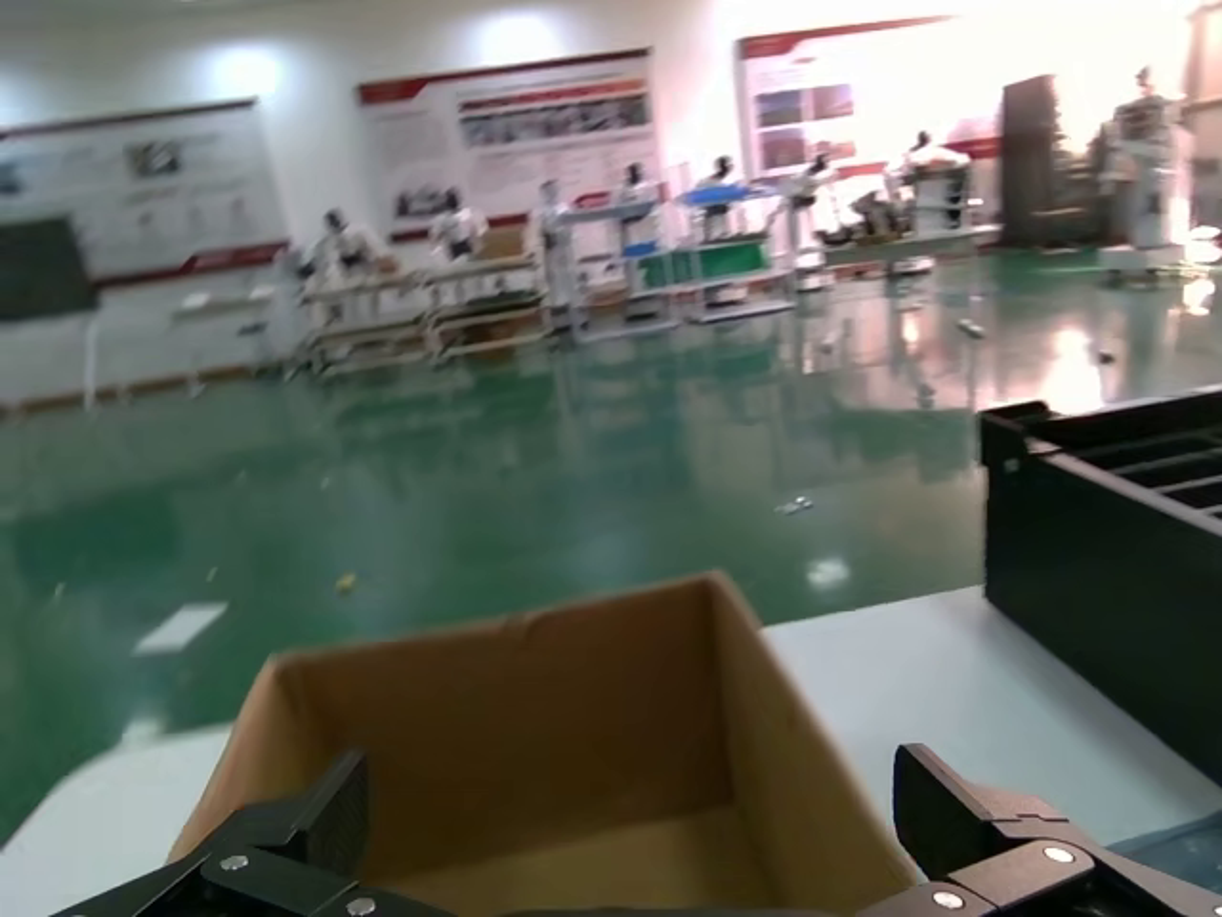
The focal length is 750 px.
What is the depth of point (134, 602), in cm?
303.7
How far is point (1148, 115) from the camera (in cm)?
487.8
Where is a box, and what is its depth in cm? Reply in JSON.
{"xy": [608, 753], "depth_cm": 42.8}
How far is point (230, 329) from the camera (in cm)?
673.7
